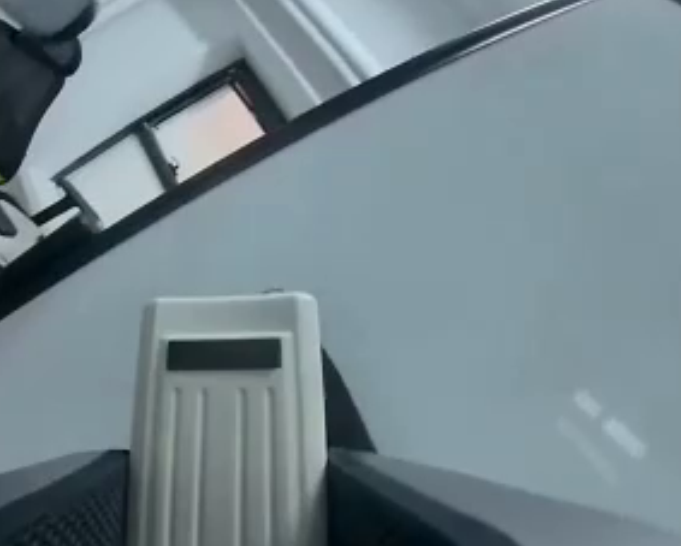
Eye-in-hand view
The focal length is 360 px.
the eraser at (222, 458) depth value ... 8.3 centimetres
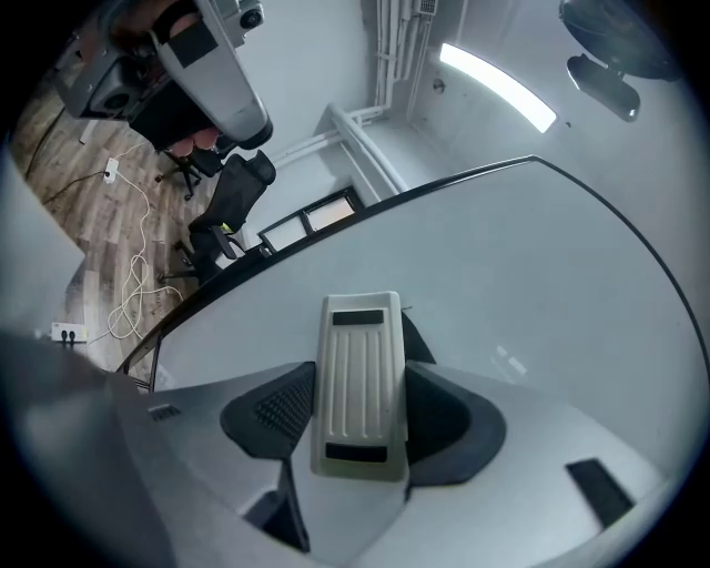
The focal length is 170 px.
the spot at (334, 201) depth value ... 230.7 centimetres
